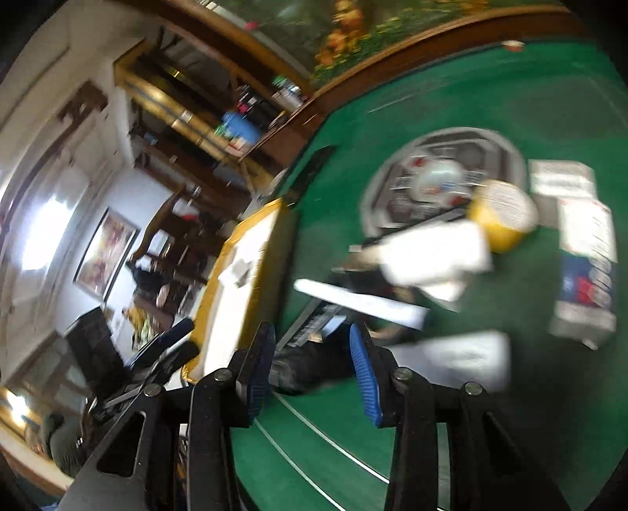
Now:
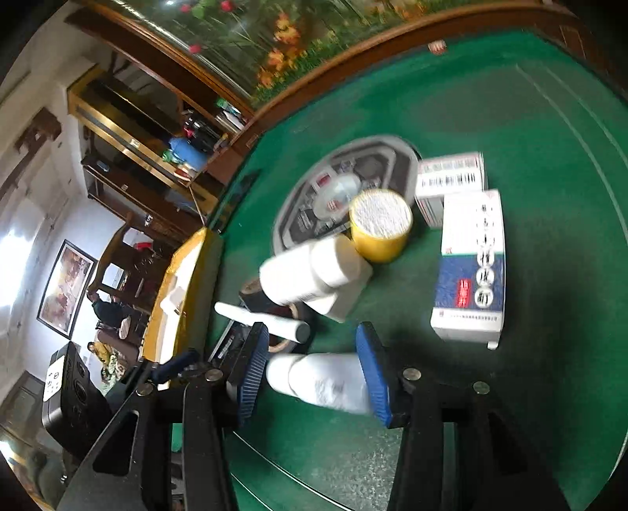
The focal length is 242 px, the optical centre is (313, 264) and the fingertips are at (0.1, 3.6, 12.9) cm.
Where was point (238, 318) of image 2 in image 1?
[331, 297]
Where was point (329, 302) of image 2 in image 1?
[455, 289]
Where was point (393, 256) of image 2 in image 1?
[511, 248]
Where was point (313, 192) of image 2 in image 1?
[406, 174]
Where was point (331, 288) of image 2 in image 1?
[465, 274]
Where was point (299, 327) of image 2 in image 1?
[421, 313]
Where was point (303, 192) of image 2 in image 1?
[393, 173]
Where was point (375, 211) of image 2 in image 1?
[507, 203]
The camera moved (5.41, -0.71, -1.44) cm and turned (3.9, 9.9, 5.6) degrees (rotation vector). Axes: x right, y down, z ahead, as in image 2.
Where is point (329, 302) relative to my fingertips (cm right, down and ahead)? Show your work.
Same point in image 1: (455, 289)
Lens distortion: too large to triangulate
Depth ≈ 15.6 cm
Right of the camera = (x - centre x) × depth / focal length = (329 - 313) × 15.6 / 242 = 1.0 cm
Down from the camera = (y - centre y) × depth / focal length = (302 - 264) × 15.6 / 242 = 2.4 cm
Offset = (right, down, depth) - fingertips = (1.0, 2.4, 15.6) - (0.1, 3.6, 12.9) = (0.9, -1.2, 2.7) cm
Between the fingers? no
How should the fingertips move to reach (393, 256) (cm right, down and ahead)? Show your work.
Same point in image 1: (511, 248)
Lens distortion: too large to triangulate
Depth ≈ 16.1 cm
Right of the camera ≈ 5.6 cm
Down from the camera ≈ -0.6 cm
Offset = (right, down, depth) - fingertips = (5.6, -0.6, 16.1) - (0.1, 3.6, 12.9) = (5.5, -4.2, 3.2) cm
Between the fingers? no
